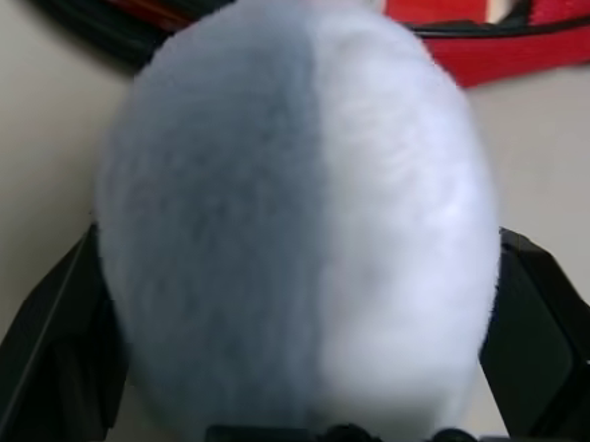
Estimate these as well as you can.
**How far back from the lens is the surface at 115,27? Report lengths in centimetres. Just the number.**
15.4

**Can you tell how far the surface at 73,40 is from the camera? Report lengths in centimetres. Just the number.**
15.7

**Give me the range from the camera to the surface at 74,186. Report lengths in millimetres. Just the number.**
146

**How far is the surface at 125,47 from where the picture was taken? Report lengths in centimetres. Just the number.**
15.4

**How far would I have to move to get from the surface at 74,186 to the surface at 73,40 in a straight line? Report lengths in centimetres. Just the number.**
4.8

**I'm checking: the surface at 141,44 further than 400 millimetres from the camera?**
nope

